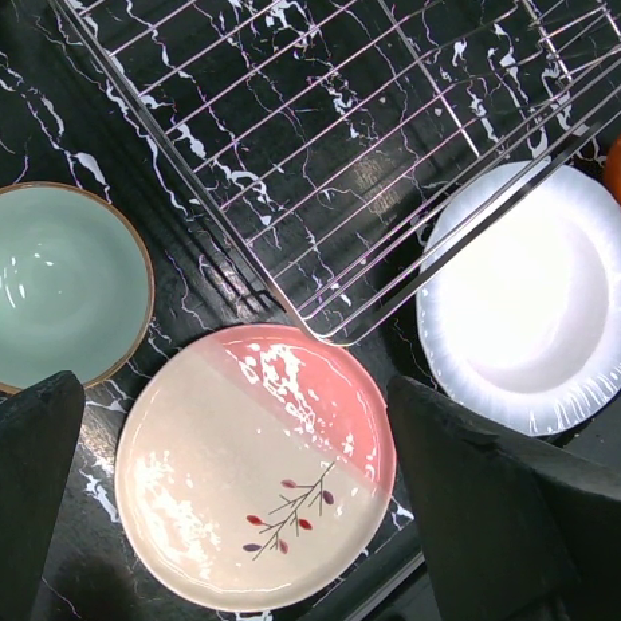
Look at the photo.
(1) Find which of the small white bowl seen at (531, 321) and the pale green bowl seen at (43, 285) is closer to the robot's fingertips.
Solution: The pale green bowl
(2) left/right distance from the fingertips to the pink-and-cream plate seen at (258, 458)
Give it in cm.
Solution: Right by 1.2cm
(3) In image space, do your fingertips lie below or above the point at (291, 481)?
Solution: Above
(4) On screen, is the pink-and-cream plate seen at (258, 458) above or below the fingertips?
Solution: Below
